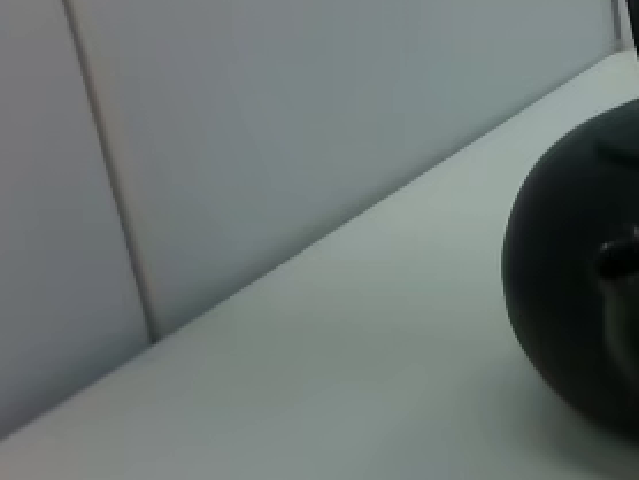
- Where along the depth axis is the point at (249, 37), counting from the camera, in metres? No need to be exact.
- 0.57 metres
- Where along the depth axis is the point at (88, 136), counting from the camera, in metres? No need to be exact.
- 0.51 metres
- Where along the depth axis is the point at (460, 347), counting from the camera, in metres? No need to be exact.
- 0.49 metres
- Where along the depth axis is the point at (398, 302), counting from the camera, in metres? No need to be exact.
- 0.54 metres
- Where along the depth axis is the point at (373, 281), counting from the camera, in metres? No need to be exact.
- 0.56 metres
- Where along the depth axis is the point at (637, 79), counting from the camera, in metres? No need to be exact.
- 0.76 metres
